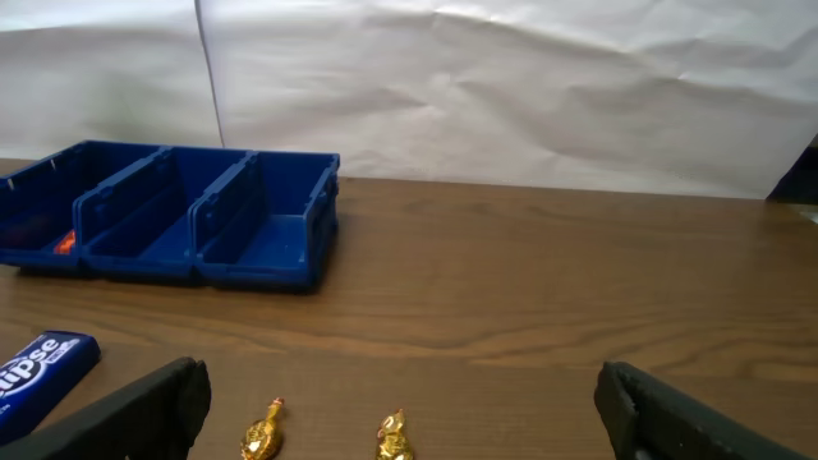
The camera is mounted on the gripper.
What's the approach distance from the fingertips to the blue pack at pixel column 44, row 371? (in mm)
114 mm
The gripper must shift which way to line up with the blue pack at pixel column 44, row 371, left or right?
Left
